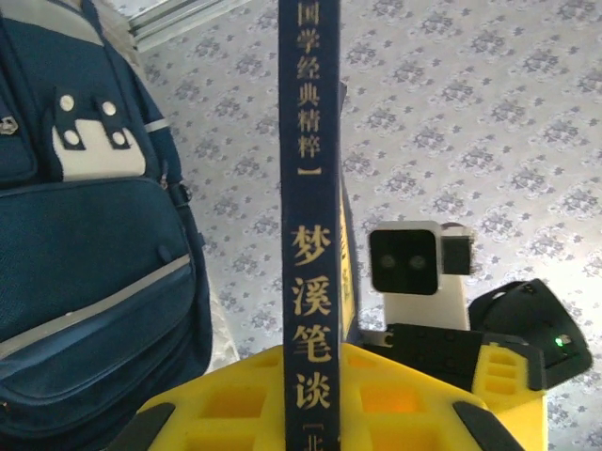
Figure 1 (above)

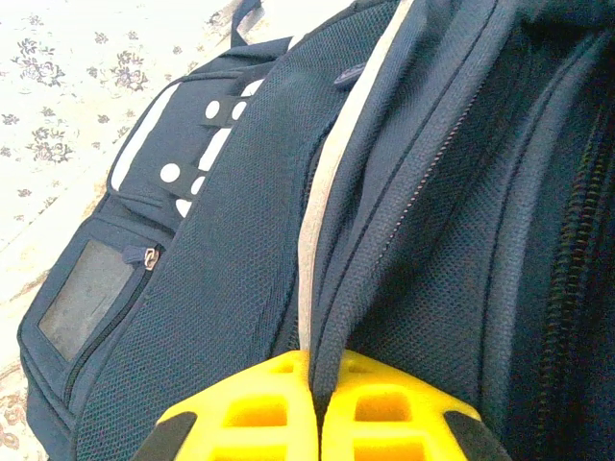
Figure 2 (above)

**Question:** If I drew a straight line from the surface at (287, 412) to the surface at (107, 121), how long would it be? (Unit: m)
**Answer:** 0.450 m.

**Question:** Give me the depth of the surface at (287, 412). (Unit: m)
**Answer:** 0.064 m.

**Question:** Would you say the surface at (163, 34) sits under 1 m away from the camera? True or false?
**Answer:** True.

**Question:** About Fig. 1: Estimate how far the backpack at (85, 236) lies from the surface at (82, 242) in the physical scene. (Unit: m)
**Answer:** 0.007 m.

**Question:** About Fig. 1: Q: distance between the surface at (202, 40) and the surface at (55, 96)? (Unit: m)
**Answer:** 0.415 m.

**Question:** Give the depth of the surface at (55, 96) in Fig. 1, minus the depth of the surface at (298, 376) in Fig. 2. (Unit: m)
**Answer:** 0.265 m.

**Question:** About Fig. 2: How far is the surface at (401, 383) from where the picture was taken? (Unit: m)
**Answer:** 0.071 m.

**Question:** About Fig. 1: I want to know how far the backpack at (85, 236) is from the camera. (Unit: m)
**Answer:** 0.315 m.

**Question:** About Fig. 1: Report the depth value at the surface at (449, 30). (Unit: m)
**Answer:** 0.626 m.

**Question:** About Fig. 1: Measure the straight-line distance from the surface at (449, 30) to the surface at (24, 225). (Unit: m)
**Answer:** 0.671 m.

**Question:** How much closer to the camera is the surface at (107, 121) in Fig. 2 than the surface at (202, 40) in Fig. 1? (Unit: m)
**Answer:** 0.261 m.

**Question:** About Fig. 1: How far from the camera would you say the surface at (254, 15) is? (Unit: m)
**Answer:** 0.671 m.

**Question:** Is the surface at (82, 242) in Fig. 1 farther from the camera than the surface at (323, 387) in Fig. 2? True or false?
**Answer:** True.

